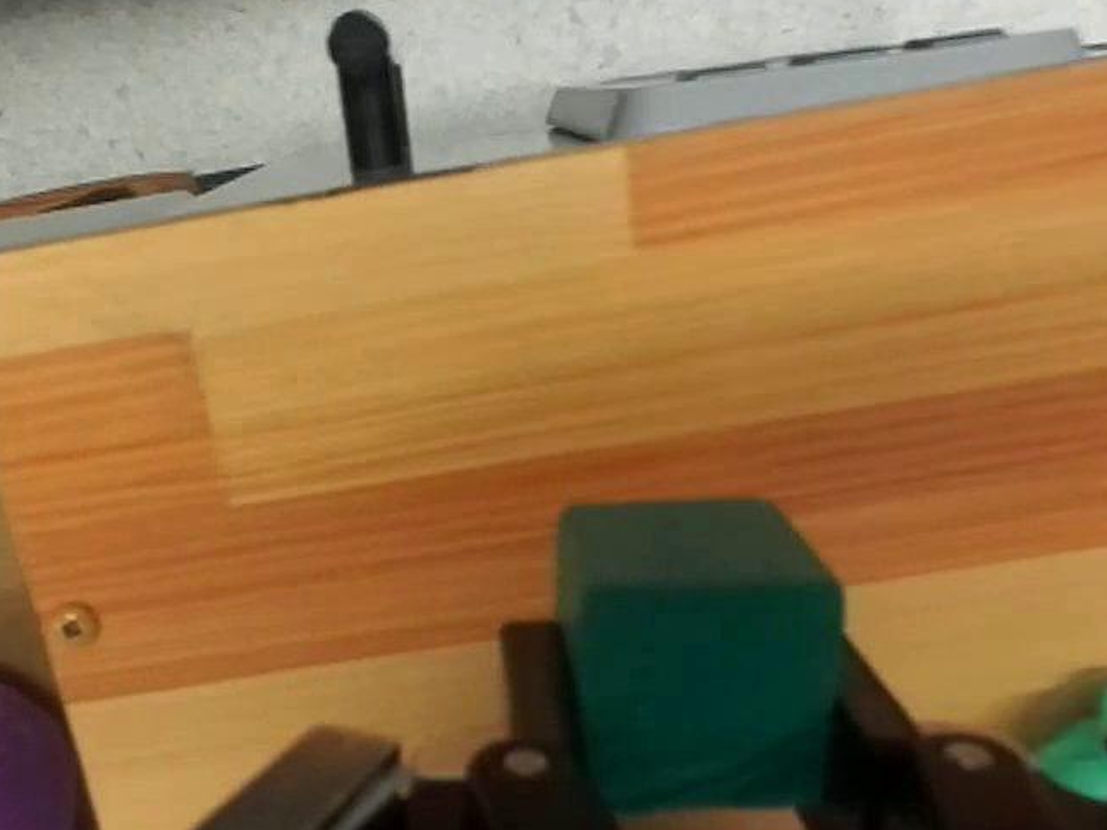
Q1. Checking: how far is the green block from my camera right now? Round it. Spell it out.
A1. Six inches

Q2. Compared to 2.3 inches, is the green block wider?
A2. No

